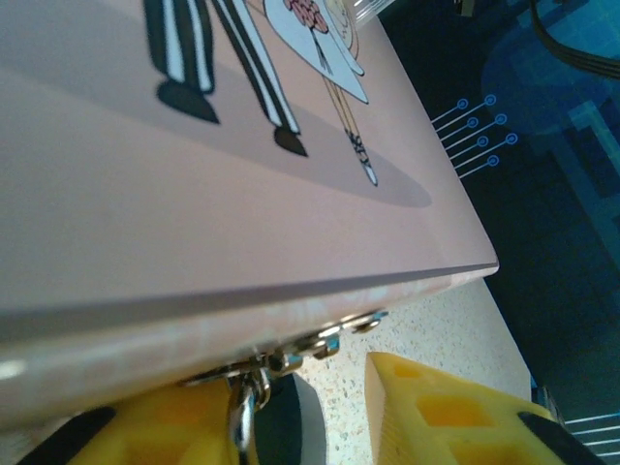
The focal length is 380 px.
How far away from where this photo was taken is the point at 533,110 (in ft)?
1.931

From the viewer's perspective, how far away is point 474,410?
2.58 inches

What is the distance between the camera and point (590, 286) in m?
0.567

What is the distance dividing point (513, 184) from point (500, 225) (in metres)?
0.069

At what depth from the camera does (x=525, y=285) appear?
61.0 centimetres

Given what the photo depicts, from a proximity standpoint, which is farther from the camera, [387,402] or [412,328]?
[412,328]

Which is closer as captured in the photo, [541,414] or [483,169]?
[541,414]

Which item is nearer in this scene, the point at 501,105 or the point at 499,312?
the point at 499,312

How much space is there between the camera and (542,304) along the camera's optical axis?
1.969ft

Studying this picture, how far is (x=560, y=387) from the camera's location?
0.594 meters

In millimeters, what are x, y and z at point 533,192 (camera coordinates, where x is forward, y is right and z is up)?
(596, 356, 63)

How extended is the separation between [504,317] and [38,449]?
0.691 meters

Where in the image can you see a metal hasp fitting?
[334, 339]

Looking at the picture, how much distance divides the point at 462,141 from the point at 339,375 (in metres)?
0.571

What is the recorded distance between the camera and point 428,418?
7.1 centimetres

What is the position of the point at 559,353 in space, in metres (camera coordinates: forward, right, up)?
(0.592, 0.396, -0.192)

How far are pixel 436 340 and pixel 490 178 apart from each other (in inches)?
16.47

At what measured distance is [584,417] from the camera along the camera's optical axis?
580 mm
